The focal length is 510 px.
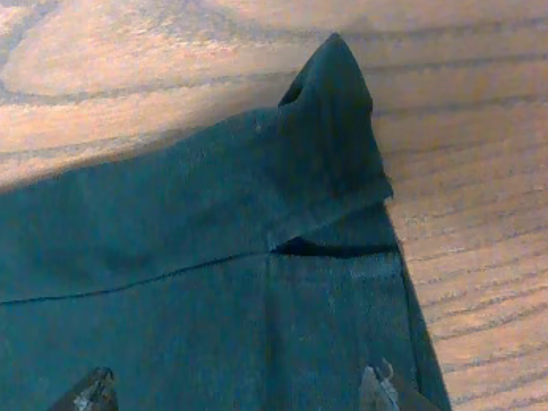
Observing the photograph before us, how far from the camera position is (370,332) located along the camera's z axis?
181 millimetres

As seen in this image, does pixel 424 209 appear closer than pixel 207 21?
Yes

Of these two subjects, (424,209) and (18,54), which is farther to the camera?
(18,54)

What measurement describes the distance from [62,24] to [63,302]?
0.120 metres

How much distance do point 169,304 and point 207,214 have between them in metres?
0.038

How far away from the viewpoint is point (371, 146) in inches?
7.37

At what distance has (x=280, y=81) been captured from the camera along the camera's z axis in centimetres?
19.7

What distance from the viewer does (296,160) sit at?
0.190 metres

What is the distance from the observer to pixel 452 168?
183 millimetres

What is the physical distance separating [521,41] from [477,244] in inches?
2.82

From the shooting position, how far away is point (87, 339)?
7.86 inches

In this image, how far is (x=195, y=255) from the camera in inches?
7.69

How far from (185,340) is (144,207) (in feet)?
0.178

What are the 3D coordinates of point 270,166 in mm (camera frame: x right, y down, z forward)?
(-2, -14, 192)

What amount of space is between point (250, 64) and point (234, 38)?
0.042ft

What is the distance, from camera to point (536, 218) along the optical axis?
176 millimetres

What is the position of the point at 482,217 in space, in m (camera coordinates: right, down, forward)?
(0.070, 0.004, 0.179)

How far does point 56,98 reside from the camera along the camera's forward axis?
0.214 m

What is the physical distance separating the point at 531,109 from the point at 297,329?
11.0cm

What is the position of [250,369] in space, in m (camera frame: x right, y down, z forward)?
(-0.009, 0.060, 0.187)
